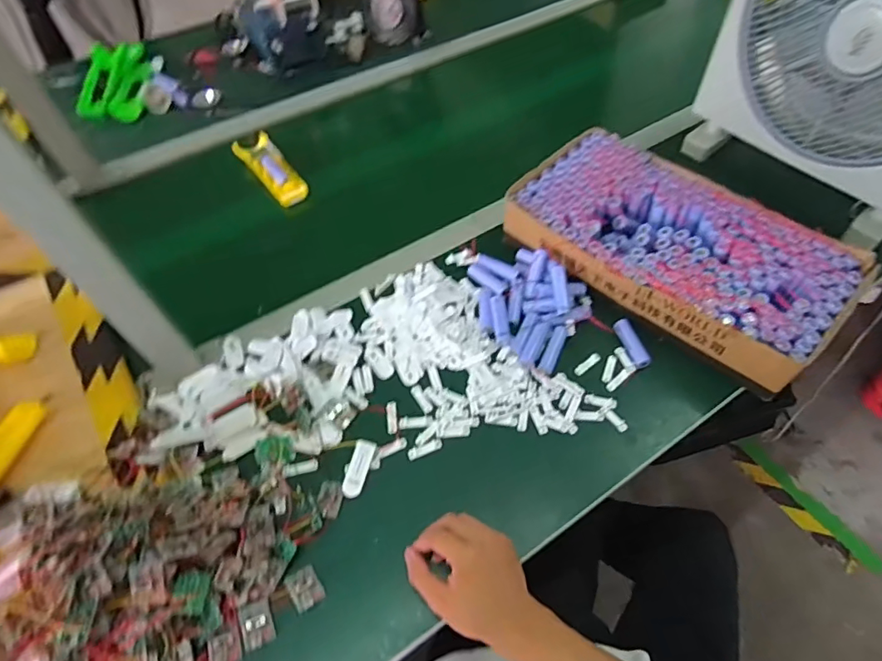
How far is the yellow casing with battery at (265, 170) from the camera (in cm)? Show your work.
Edges: (236, 141), (294, 207)
Real size ~ 14.0 cm
Size in pixels = sqrt((294 - 236)**2 + (207 - 141)**2) = 88 px
Focal length ~ 530 px
Depth = focal length * real size / size in pixels = 530 * 14.0 / 88 = 84.3 cm
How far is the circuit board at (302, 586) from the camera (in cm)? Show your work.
Edges: (293, 572), (313, 608)
Real size ~ 4.0 cm
Size in pixels = sqrt((313 - 293)**2 + (608 - 572)**2) = 41 px
Depth = focal length * real size / size in pixels = 530 * 4.0 / 41 = 51.7 cm
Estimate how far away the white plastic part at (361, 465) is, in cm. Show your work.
Edges: (370, 441), (346, 499)
Real size ~ 6.7 cm
Size in pixels = sqrt((370 - 346)**2 + (499 - 441)**2) = 63 px
Depth = focal length * real size / size in pixels = 530 * 6.7 / 63 = 56.4 cm
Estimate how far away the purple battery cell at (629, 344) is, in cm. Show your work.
Edges: (617, 320), (644, 368)
Real size ~ 6.9 cm
Size in pixels = sqrt((644 - 617)**2 + (368 - 320)**2) = 55 px
Depth = focal length * real size / size in pixels = 530 * 6.9 / 55 = 66.5 cm
